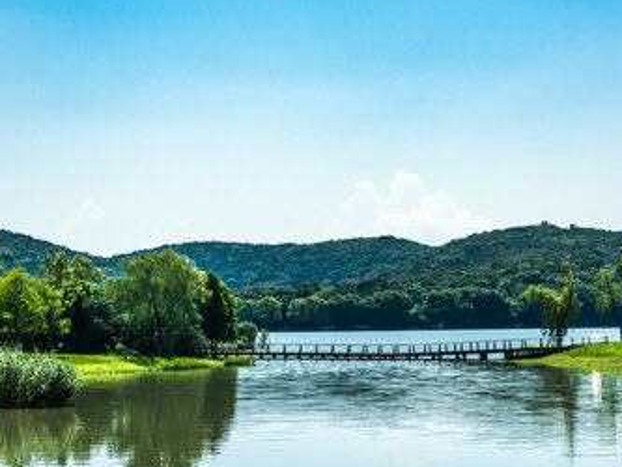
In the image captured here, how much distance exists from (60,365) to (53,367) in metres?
1.13

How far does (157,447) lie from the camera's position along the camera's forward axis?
35115mm

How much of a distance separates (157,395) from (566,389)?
26745 mm

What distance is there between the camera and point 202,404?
55.8 m

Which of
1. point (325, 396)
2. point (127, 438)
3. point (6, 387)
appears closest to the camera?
point (127, 438)

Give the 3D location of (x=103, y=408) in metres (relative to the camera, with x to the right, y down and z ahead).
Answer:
(-11.00, 9.33, 52.60)

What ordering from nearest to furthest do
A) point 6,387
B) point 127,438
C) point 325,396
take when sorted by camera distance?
point 127,438 → point 6,387 → point 325,396

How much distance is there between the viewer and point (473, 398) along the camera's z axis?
57281 millimetres

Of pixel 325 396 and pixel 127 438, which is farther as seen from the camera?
pixel 325 396

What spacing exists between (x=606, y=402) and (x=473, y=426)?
44.9 ft

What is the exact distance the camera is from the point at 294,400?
191 feet

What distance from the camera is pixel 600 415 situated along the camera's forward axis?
143 ft

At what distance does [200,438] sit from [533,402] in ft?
73.4

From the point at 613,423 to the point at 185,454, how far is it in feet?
60.5

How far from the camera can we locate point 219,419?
4624 centimetres

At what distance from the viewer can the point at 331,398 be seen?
59.7 meters

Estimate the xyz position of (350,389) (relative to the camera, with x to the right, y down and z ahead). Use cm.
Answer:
(278, 1104, 6856)

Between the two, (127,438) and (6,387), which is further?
(6,387)

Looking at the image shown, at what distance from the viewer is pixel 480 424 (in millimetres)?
41292

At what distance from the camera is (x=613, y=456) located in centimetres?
2961

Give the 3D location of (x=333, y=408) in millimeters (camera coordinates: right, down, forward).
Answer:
(1211, 9425, 52284)

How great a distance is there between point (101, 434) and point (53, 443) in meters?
3.55
